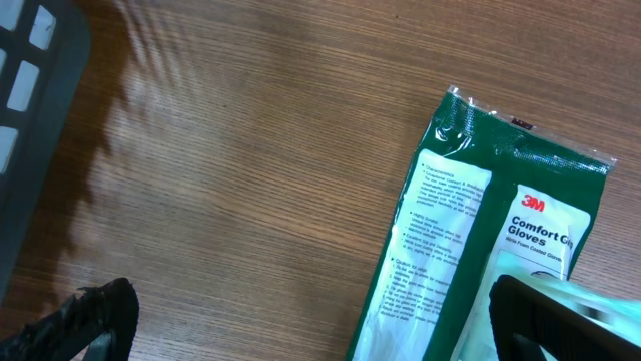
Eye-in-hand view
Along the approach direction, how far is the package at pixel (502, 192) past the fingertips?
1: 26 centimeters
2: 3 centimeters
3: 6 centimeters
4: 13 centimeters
4
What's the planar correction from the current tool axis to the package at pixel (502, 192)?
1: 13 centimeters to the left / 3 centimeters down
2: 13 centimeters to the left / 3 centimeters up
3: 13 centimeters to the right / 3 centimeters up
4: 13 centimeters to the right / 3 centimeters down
4
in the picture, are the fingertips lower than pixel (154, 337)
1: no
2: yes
1
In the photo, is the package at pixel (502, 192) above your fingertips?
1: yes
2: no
1
